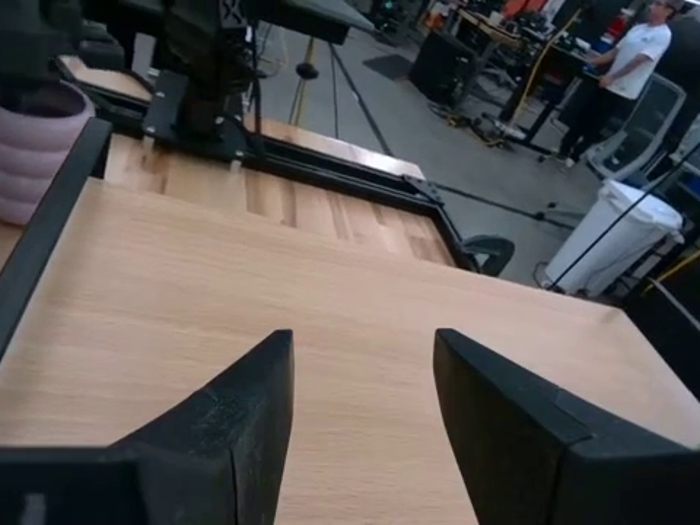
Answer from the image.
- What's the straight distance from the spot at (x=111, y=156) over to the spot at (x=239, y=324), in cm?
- Roughly 41.2 centimetres
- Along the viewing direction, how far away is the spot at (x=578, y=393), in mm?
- Roughly 290 millimetres
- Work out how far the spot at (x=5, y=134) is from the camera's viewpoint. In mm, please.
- Roughly 325 millimetres
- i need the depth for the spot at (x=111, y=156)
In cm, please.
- Roughly 52.7 centimetres
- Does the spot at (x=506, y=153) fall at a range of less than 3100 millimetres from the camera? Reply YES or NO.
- NO
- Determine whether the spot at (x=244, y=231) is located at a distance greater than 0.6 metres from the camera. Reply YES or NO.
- NO
